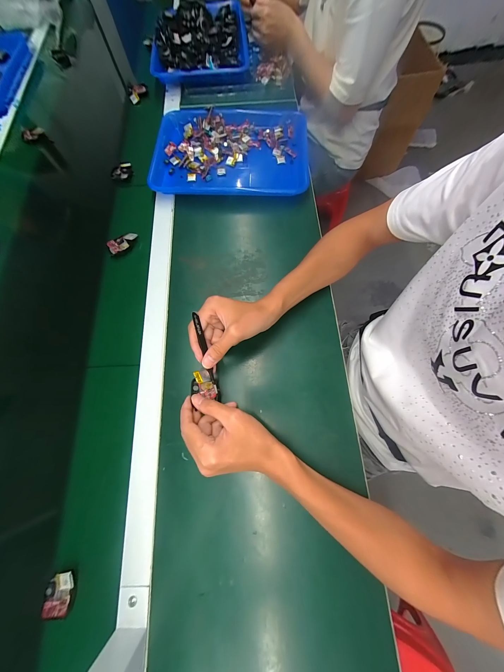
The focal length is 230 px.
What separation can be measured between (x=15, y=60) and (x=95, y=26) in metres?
0.600

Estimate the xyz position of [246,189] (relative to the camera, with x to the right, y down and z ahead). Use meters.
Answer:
(-0.011, -0.296, 0.467)

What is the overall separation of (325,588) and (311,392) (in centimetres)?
24.4

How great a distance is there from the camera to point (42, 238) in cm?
101.8

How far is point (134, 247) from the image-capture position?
47.4 centimetres

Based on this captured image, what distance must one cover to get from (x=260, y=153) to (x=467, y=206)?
449mm

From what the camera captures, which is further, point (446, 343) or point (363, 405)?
point (363, 405)

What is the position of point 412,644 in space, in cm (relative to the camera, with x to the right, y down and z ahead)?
(33.6, 64.3, 48.2)

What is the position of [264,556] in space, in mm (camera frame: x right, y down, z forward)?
(17, 293, 307)

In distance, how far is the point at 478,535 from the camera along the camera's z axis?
0.685m

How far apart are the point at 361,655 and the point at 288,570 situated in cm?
11.4

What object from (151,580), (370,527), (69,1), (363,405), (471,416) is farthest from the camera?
(69,1)

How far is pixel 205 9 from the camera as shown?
0.598 m

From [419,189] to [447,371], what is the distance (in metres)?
0.235

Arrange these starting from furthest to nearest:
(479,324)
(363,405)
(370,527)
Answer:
(363,405) → (370,527) → (479,324)

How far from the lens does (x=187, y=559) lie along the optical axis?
31.3cm

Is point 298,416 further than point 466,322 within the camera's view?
Yes

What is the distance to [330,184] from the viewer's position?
0.813m

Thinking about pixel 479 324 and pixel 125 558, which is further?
pixel 125 558

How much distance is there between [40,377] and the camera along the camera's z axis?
824 mm

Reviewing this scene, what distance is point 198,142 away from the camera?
0.533 m

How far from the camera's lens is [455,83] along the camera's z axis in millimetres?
1538

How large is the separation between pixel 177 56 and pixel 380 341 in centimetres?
85.1
